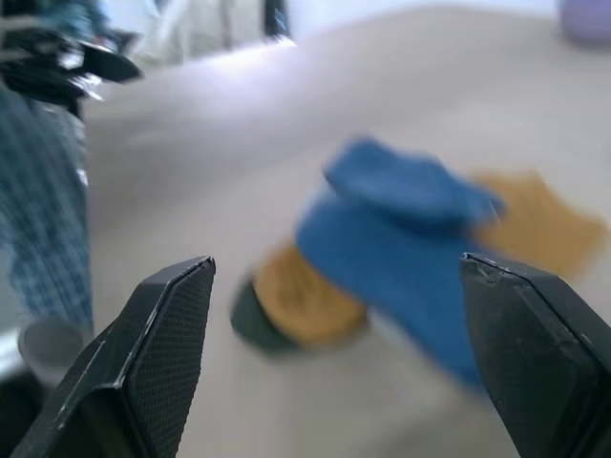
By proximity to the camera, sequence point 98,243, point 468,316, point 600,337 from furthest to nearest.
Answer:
point 98,243 > point 468,316 > point 600,337

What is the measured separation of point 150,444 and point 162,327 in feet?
0.063

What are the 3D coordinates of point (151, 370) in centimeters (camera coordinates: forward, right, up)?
(6.4, -2.5, -2.4)

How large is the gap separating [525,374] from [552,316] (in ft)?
0.042

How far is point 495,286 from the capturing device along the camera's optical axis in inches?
3.22

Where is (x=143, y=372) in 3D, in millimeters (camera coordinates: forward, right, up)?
(61, -26, -24)

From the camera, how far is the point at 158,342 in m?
0.066

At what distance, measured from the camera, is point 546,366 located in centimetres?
6.5

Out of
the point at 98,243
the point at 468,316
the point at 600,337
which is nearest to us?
the point at 600,337

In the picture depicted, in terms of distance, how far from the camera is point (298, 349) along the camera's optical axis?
0.196 m

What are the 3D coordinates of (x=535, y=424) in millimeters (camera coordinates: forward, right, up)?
(68, 43, -36)

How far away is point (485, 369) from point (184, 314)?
6.9cm

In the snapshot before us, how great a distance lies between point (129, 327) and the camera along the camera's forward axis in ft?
0.216

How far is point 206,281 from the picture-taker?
0.099 meters

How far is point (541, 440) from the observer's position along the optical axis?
0.219 ft

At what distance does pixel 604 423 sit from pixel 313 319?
130 mm

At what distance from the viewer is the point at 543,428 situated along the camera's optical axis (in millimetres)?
66

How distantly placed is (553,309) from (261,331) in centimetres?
14.1

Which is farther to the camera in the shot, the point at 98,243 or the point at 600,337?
the point at 98,243

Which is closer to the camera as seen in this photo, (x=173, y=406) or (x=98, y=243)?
(x=173, y=406)

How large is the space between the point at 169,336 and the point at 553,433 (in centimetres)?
7.0

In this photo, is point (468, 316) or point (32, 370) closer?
point (468, 316)

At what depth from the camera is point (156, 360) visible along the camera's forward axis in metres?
0.065
